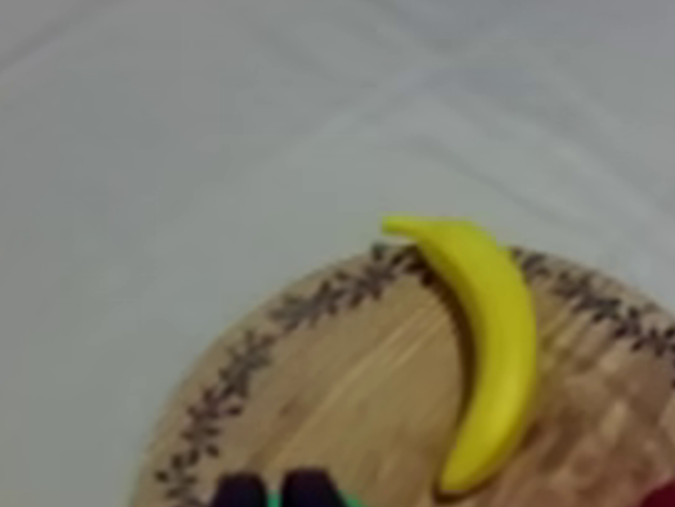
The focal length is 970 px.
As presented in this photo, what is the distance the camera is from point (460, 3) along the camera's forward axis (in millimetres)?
719

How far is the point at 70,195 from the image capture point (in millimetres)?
591

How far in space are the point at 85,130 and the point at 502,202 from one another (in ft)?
0.91

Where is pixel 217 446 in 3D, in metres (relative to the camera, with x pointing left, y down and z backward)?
(0.060, 0.096, -0.470)

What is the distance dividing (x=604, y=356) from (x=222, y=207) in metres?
0.24

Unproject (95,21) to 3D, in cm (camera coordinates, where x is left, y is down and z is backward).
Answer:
(18.3, -18.1, -70.8)

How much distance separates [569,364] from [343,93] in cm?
25.3

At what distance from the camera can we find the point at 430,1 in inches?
28.46

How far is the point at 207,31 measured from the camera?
2.288 feet

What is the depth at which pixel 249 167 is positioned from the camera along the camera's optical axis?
1.985ft

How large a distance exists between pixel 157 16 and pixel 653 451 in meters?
0.48

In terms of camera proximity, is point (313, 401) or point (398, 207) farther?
point (398, 207)

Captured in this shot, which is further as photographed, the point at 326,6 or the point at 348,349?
the point at 326,6

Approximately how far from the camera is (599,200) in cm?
58.9

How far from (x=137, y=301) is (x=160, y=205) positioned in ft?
0.24

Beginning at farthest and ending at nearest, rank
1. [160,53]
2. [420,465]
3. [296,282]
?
[160,53]
[296,282]
[420,465]

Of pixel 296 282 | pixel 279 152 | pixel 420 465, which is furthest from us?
pixel 279 152

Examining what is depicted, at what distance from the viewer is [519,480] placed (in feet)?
1.54

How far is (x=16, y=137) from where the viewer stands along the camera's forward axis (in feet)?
2.05

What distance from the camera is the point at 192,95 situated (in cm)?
64.8

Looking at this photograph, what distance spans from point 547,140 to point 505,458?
245 mm

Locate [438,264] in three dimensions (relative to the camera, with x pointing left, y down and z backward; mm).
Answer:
(-55, 6, -528)

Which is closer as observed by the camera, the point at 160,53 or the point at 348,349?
the point at 348,349
